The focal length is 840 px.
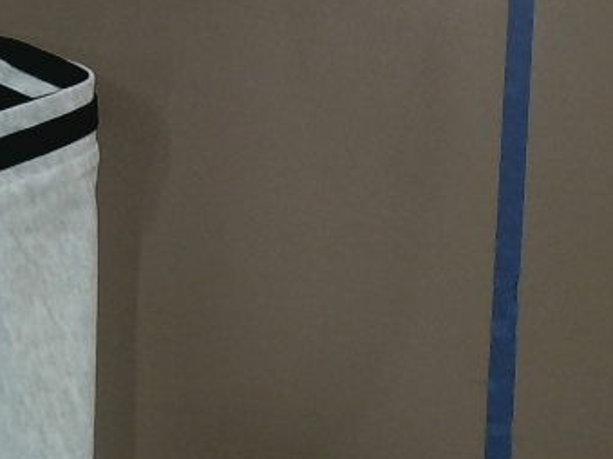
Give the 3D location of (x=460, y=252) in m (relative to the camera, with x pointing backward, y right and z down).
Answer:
(-0.337, 0.060, 0.008)

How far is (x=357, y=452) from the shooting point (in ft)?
1.099

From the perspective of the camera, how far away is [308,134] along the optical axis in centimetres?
33.5

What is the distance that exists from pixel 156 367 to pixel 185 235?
0.175 feet

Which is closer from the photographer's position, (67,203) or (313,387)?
(67,203)

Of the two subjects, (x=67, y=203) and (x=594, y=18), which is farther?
(x=594, y=18)

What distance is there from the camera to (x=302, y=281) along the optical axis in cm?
33.5

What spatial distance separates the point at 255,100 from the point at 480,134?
90mm

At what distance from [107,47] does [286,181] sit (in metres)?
0.092

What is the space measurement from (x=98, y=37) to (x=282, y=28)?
0.076 meters

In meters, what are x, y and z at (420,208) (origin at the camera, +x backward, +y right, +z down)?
(-0.337, 0.044, -0.008)

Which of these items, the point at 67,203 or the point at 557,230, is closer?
the point at 67,203

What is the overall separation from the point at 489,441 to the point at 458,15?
6.57 inches

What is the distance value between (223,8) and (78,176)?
0.091 metres

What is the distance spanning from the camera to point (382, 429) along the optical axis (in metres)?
0.336

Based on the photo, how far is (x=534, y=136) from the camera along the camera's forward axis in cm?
33.8

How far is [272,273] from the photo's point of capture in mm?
334

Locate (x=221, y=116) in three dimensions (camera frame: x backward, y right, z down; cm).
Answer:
(-33.4, -3.4, -4.6)

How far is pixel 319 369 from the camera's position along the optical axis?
0.335 meters

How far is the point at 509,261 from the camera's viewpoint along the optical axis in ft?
1.108

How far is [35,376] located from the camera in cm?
31.1
